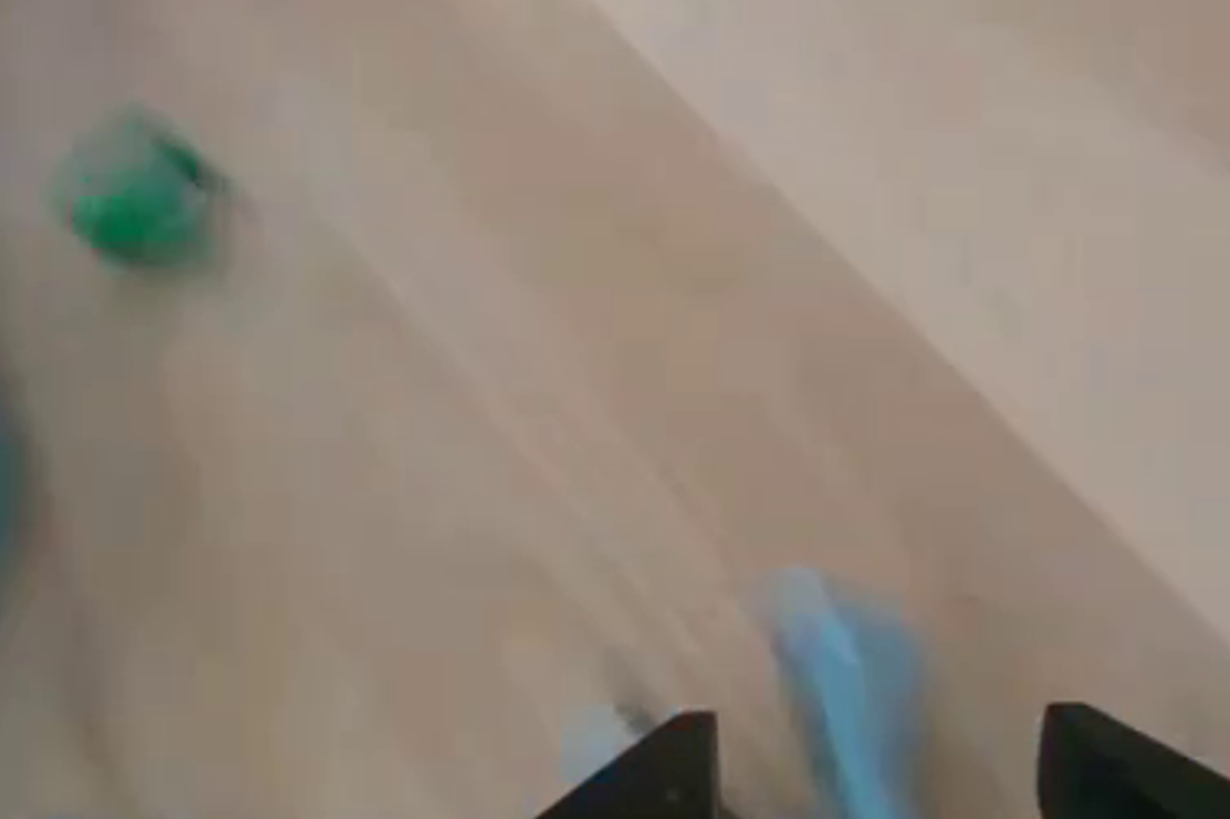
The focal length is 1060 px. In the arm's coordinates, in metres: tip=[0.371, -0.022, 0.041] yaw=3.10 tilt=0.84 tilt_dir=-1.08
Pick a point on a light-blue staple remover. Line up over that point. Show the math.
Light-blue staple remover: at (885, 794)
Spot straight below the gripper: (1011, 796)
Offset right in the picture ≈ -0.018 m
Offset up in the picture ≈ 0.001 m
Picture right, in the arm's axes = (cos(yaw), sin(yaw)) = (cos(3.10), sin(3.10)) = (-0.999, 0.042)
Picture up, in the arm's axes = (-sin(yaw), cos(yaw)) = (-0.042, -0.999)
Move = offset right × picture right + offset up × picture up = -0.018 × (-0.999, 0.042) + 0.001 × (-0.042, -0.999) = (0.018, -0.002) m
New position = tip + move = (0.371, -0.022) + (0.018, -0.002) = (0.389, -0.024) m
Length of the move = √(0.018² + (-0.002)²) = 0.018 m
Already lined up (within 0.02 m)? 0.018 < 0.02, so yes
